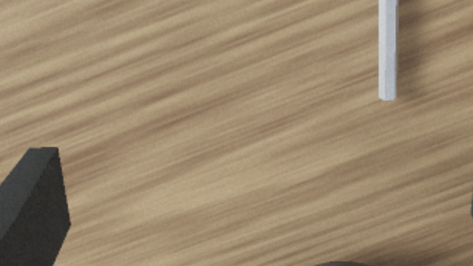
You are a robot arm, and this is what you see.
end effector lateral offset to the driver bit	39 millimeters right
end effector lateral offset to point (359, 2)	30 millimeters right
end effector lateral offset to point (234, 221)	13 millimeters left
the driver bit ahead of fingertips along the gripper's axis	54 millimeters
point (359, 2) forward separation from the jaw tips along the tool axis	59 millimeters
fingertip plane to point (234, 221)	58 millimeters
